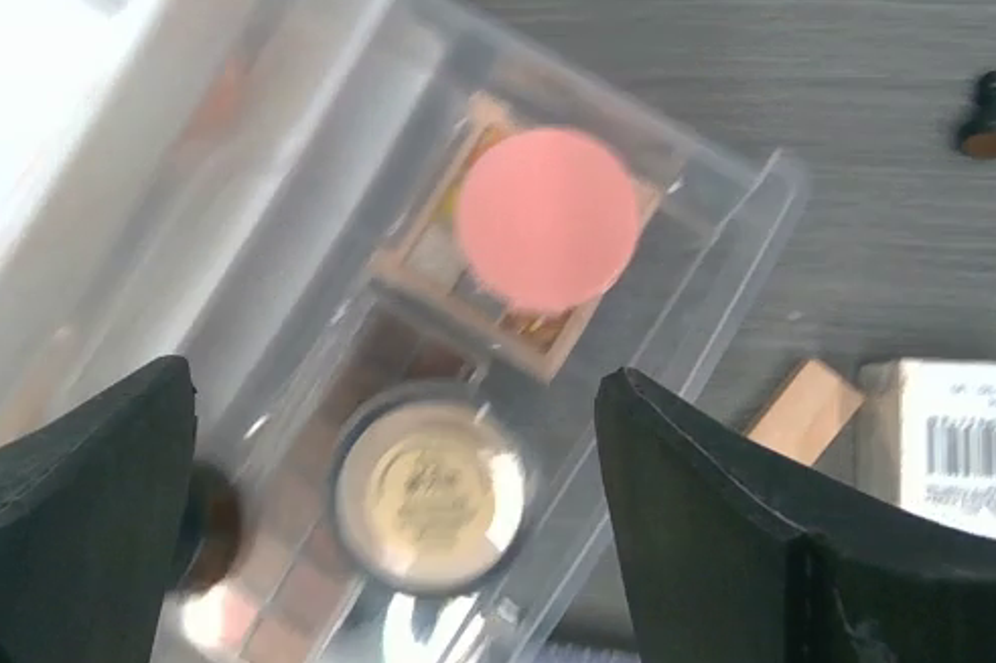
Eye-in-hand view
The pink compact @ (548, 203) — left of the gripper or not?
Nope.
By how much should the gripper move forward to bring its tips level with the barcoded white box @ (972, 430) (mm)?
61 mm.
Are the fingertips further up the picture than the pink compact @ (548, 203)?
Nope.
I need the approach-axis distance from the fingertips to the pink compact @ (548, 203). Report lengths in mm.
103 mm.
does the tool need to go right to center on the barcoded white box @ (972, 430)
Yep.
